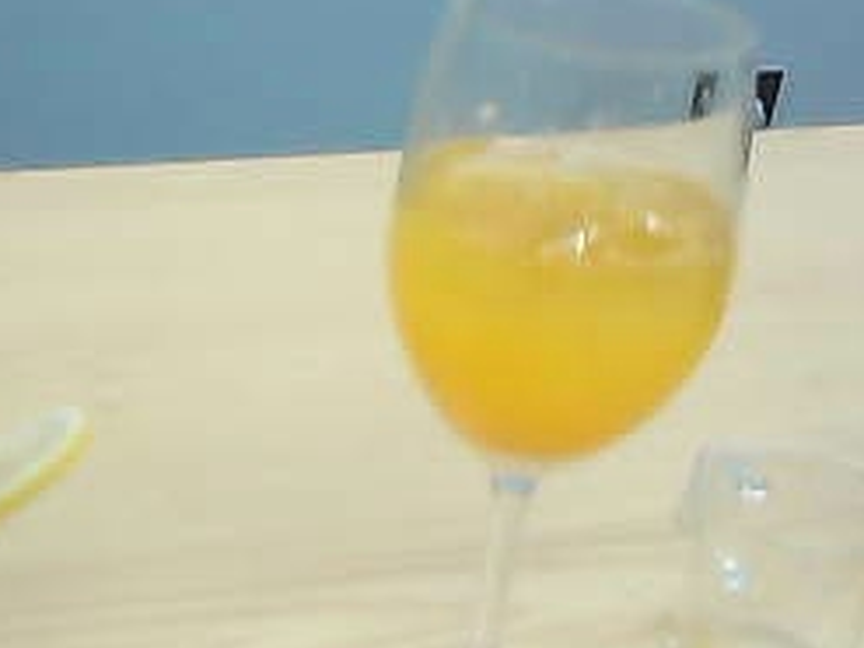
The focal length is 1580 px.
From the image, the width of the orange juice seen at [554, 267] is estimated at 7 cm.
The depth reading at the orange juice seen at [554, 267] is 32 cm.
